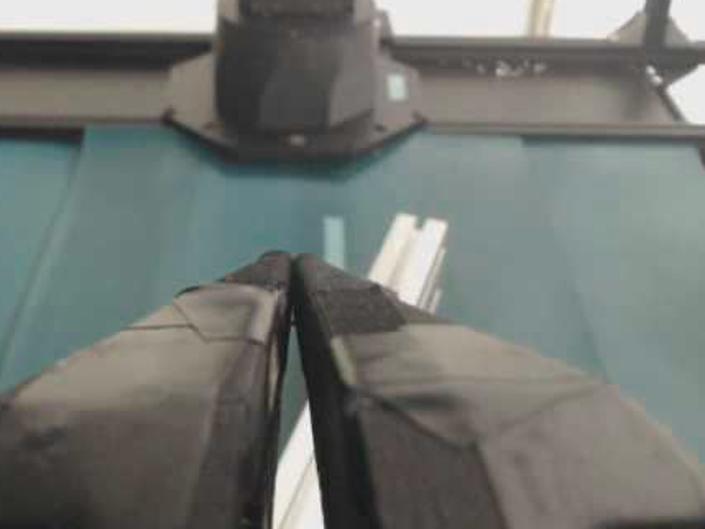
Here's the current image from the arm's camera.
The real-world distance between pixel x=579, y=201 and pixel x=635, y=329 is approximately 15.6 cm.
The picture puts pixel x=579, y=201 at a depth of 75.9 cm.
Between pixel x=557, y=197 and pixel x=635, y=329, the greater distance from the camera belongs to pixel x=557, y=197.
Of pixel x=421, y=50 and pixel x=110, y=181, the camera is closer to pixel x=110, y=181.
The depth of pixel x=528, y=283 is 63.7 cm.
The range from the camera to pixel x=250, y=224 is 68.0 cm.
